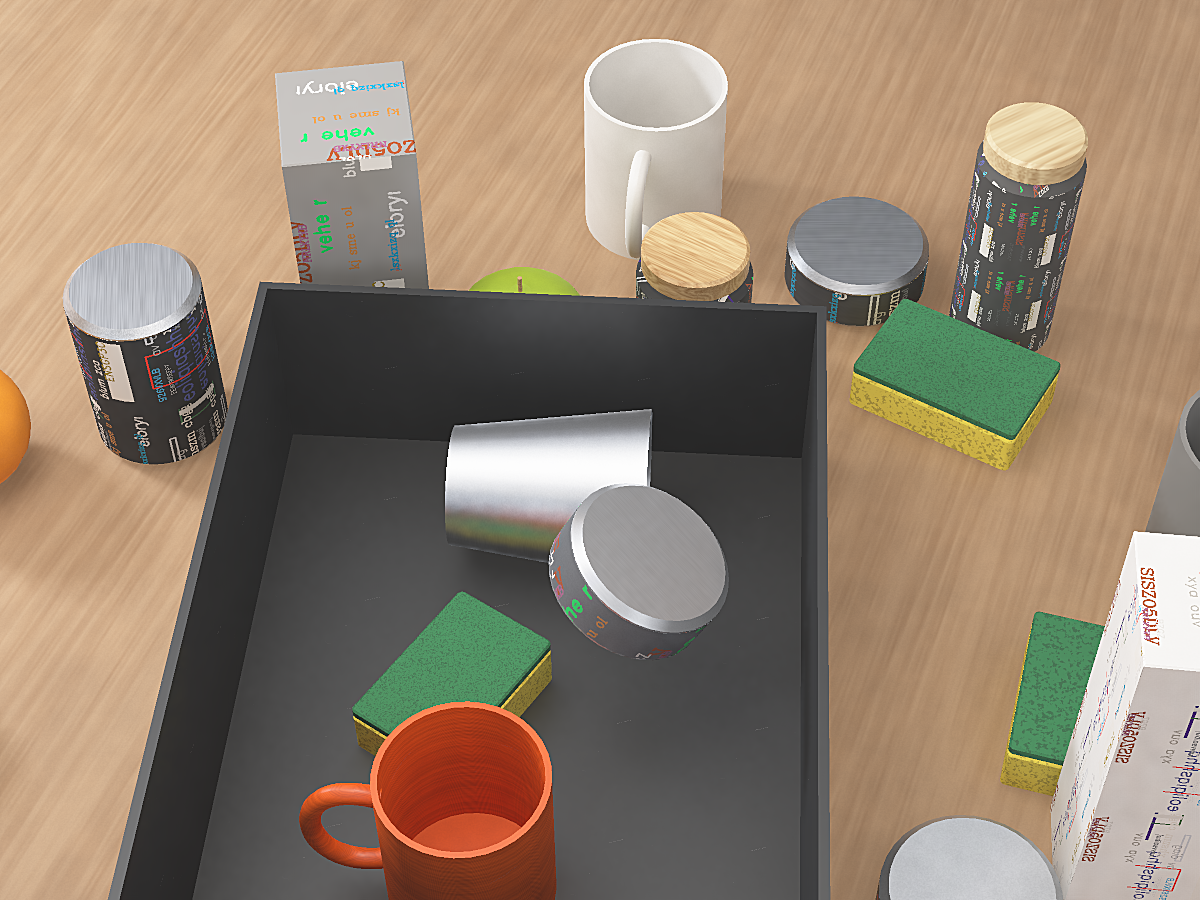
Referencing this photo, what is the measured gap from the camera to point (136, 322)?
109.9 cm

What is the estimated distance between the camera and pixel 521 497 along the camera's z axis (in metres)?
1.066

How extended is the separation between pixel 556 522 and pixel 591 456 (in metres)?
0.038

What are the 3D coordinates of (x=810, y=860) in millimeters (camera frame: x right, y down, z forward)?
(94, 183, 928)

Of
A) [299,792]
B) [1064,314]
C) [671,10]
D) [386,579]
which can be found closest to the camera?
[299,792]

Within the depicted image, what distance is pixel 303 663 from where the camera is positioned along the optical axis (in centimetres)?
108.5

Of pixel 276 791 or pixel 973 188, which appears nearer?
pixel 276 791

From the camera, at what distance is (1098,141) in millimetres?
1356

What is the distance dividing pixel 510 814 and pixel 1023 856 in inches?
9.66

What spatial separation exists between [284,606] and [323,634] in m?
0.029

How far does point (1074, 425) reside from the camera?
47.03 inches

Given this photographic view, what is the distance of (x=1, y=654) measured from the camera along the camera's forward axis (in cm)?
109.3

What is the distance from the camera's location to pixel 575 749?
1050mm

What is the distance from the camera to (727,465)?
1172 millimetres

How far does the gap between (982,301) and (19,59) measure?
679 millimetres

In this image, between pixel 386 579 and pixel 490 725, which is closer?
pixel 490 725

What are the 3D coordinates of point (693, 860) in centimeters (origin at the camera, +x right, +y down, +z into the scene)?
(4.5, 19.9, 100.8)
